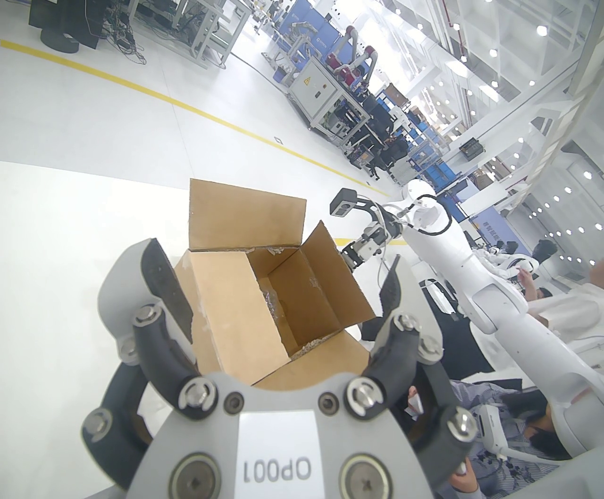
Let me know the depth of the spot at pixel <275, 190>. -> Depth: 237.3 centimetres.
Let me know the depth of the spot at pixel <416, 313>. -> Depth: 9.0 centimetres.
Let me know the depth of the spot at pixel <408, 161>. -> Depth: 709.2 centimetres.
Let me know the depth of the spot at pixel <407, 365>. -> Depth: 7.1 centimetres.
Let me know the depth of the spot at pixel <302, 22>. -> Depth: 448.6 centimetres.
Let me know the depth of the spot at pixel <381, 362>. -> Depth: 7.2 centimetres.
